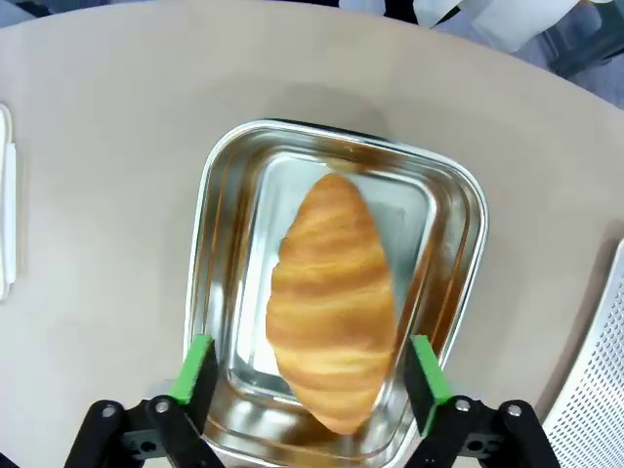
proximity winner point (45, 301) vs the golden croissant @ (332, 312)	the golden croissant @ (332, 312)
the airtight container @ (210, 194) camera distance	6.1 inches
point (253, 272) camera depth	8.3 inches
